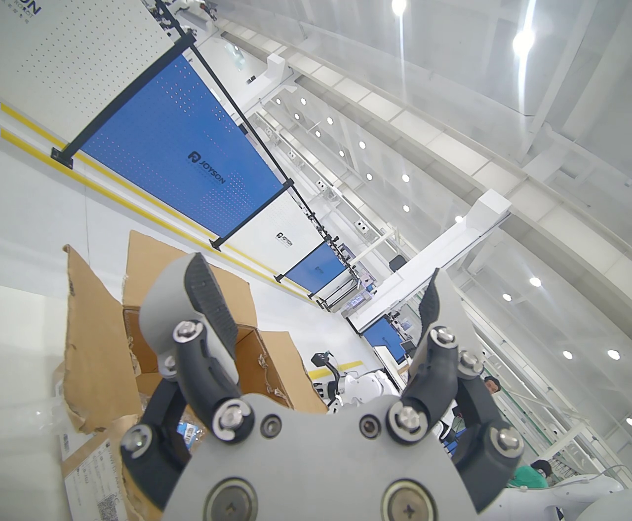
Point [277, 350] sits 0.57 m from the camera.
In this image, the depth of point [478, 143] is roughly 6.99 m.
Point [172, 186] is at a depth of 2.03 m.
